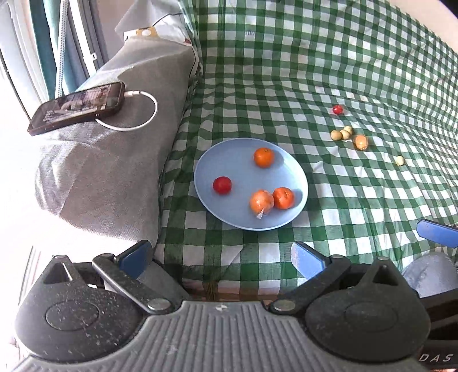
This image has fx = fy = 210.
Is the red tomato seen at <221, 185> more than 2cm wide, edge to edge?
yes

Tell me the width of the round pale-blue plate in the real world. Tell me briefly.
19.6cm

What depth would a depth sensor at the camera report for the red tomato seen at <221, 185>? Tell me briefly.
34.4cm from the camera.

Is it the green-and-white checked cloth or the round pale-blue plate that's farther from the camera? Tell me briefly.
I think the green-and-white checked cloth.

